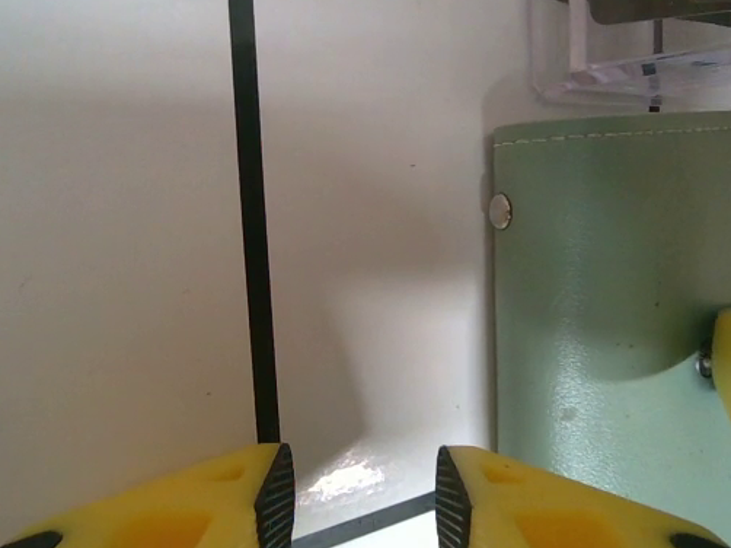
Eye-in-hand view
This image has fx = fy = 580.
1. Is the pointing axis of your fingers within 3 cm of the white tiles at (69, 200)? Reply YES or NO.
NO
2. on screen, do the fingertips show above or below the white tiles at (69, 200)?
In the picture, the fingertips are below the white tiles at (69, 200).
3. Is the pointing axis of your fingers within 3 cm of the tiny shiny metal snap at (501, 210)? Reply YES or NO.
NO
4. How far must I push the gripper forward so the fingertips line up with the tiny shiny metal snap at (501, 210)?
That'd be 33 mm.
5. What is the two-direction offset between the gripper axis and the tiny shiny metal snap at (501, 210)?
Move 26 mm right and 33 mm up.
